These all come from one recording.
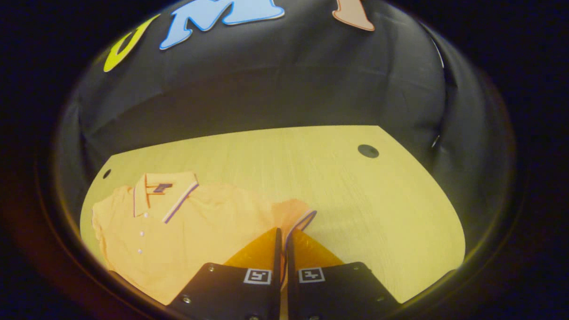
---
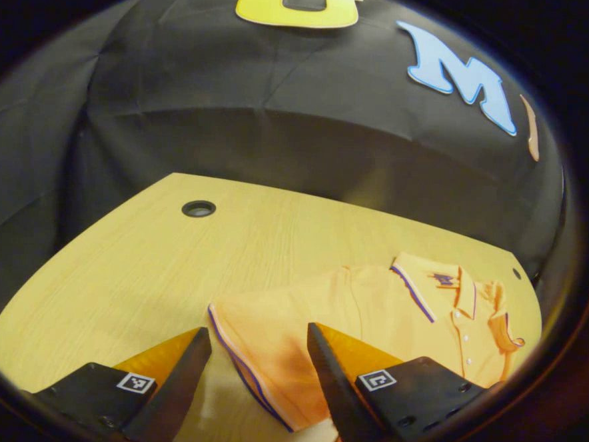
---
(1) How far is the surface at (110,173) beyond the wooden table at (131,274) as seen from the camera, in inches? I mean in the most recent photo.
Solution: The depth of the surface at (110,173) minus the depth of the wooden table at (131,274) comes out to 11.8 inches.
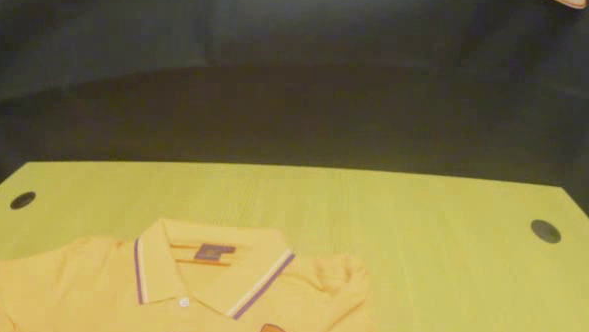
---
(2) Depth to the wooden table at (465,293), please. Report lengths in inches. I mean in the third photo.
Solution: Looking through the camera, the wooden table at (465,293) is about 10.7 inches away.
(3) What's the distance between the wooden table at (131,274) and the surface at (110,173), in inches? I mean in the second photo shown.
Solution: In the real scene, the wooden table at (131,274) and the surface at (110,173) are separated by 21.9 inches, point to point.
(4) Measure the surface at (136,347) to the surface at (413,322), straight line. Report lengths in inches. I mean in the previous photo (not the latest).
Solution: Straight-line distance, the surface at (136,347) to the surface at (413,322): 11.0 inches.
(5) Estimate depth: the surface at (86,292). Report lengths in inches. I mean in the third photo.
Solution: From the lens, the surface at (86,292) is about 9.9 inches away.
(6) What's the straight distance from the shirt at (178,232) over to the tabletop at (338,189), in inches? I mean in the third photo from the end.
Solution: In the real scene, the shirt at (178,232) and the tabletop at (338,189) are separated by 10.4 inches, point to point.
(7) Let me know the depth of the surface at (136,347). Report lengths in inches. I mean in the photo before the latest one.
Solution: The distance from the camera to the surface at (136,347) comes out to 4.2 inches.
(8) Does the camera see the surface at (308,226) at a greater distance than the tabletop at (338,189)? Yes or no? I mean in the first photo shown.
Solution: no
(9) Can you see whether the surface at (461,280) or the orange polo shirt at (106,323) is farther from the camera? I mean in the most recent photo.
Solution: Comparing the surface at (461,280) with the orange polo shirt at (106,323), the object at greater depth is the surface at (461,280).
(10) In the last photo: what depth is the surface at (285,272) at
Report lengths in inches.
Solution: The camera is separated from the surface at (285,272) by 11.8 inches.
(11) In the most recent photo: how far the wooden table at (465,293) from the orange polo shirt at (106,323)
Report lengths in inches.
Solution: In the real scene, the wooden table at (465,293) and the orange polo shirt at (106,323) are separated by 14.3 inches, point to point.
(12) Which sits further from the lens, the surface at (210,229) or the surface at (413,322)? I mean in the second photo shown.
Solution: Of the surface at (413,322) and the surface at (210,229), the one farther from the camera is the surface at (210,229).
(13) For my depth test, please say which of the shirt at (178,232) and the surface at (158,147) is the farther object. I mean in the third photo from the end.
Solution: Of the shirt at (178,232) and the surface at (158,147), the one sitting further away is the surface at (158,147).
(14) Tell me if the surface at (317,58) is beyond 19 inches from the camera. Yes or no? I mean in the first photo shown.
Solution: no
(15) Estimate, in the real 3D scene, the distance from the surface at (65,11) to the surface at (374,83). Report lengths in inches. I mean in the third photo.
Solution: From the surface at (65,11) to the surface at (374,83) it is 21.1 inches.
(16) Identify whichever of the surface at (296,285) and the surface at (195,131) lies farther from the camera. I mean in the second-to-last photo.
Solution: Measured from the camera, the farther of the surface at (296,285) and the surface at (195,131) is the surface at (195,131).
